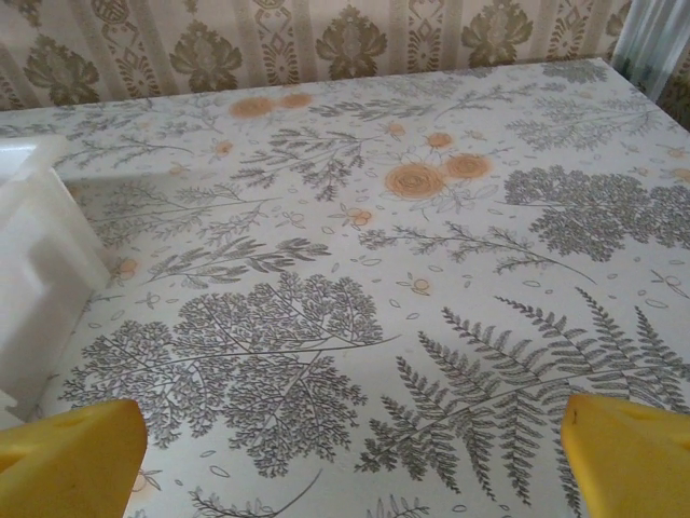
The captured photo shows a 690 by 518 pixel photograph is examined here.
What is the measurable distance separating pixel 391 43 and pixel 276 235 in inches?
10.13

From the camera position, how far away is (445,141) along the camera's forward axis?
1.065 feet

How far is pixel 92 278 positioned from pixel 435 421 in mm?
197

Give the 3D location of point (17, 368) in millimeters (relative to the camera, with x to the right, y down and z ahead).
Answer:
(-147, 49, 184)

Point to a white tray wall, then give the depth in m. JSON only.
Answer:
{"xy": [38, 270], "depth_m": 0.197}

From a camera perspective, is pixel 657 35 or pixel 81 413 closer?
pixel 81 413

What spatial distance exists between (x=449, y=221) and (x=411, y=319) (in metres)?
0.079

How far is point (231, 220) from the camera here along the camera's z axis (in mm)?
277

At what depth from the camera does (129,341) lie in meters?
0.216

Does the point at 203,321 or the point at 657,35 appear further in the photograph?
the point at 657,35

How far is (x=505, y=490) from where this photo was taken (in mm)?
159

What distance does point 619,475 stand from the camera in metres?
0.076

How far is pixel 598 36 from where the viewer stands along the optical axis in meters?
0.414

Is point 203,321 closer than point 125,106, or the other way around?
point 203,321

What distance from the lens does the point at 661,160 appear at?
294 millimetres

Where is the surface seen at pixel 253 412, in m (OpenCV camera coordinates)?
(-0.042, 0.069, 0.187)

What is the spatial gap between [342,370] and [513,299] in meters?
0.097

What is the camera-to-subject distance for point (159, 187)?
308 mm
